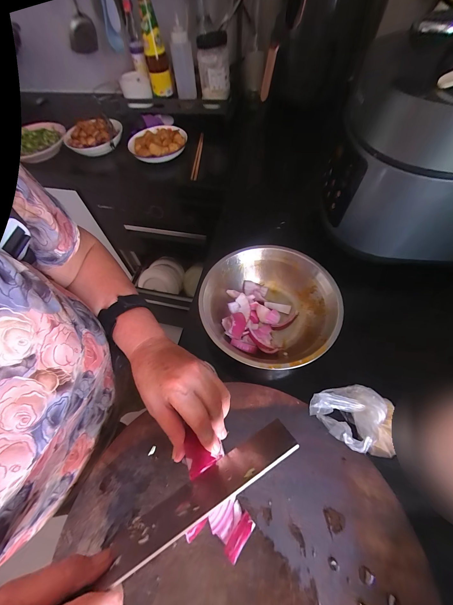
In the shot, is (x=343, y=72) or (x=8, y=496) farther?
(x=343, y=72)

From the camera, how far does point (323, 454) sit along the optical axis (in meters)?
0.277

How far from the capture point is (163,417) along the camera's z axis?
0.253 m

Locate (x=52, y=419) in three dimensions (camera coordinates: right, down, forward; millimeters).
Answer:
(-145, 97, 188)

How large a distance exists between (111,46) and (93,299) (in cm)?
106.6

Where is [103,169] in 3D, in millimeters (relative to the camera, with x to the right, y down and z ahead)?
(-452, -485, 828)

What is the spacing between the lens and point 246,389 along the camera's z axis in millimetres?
315

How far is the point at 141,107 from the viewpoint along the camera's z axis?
0.811 metres

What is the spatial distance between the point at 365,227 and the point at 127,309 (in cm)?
44.3

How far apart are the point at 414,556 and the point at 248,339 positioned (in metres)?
0.277

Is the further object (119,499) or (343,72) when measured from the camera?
(343,72)

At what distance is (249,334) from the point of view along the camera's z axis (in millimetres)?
364

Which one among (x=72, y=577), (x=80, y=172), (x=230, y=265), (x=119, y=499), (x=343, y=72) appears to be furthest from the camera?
(x=80, y=172)

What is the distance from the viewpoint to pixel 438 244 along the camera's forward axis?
0.425 metres

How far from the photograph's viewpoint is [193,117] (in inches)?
32.94

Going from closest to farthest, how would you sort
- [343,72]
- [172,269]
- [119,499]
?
[119,499] → [343,72] → [172,269]

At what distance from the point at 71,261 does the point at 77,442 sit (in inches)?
8.71

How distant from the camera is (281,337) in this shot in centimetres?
39.4

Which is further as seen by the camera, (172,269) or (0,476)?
(172,269)

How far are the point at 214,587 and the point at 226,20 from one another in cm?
119.9

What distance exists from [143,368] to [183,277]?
1007mm

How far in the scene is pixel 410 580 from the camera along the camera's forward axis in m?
0.228

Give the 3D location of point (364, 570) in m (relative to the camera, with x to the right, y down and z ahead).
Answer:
(0.131, 0.255, 0.229)
